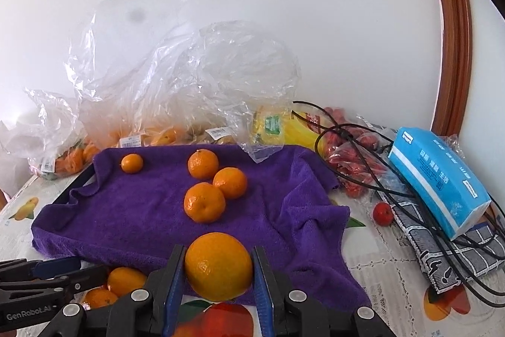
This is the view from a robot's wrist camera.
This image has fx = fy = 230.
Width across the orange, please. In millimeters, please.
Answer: 31 millimeters
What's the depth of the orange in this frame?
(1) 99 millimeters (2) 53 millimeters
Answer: (1)
